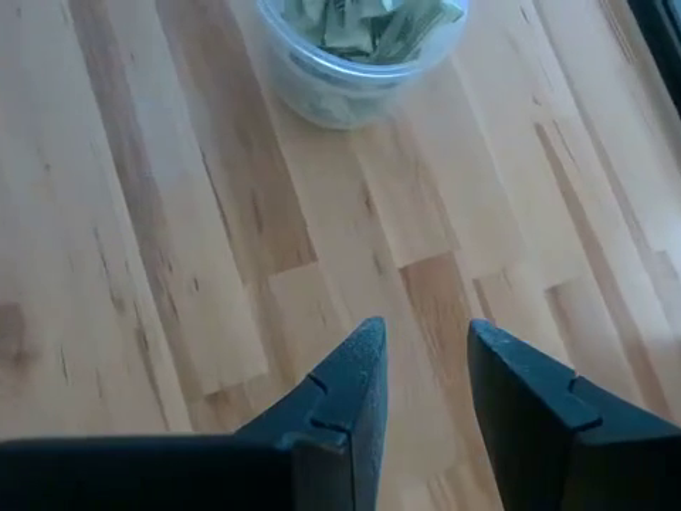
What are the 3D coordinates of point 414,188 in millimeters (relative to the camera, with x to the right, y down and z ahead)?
(48, -43, 291)

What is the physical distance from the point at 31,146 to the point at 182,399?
153mm

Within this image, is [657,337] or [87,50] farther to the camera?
[657,337]

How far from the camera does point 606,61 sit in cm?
34.5

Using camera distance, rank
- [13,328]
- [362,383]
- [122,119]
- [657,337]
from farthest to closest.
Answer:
1. [657,337]
2. [122,119]
3. [13,328]
4. [362,383]

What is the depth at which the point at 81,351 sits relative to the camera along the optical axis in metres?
0.24

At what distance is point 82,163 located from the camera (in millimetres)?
258

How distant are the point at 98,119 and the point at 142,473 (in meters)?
0.27

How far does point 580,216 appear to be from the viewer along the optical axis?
310mm

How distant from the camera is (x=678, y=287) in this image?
31.3 cm

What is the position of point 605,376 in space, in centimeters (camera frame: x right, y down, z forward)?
(17.5, 8.0, 28.7)

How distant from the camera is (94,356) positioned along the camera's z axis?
0.782ft

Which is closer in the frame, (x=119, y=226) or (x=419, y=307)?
(x=119, y=226)

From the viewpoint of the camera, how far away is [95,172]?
0.26 metres

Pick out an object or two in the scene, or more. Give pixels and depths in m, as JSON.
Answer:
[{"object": "cup", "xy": [352, 51], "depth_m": 0.216}]

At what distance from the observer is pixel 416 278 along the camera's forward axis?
0.910ft

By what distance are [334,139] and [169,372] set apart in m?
0.16

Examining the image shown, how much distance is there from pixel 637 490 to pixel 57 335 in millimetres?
257
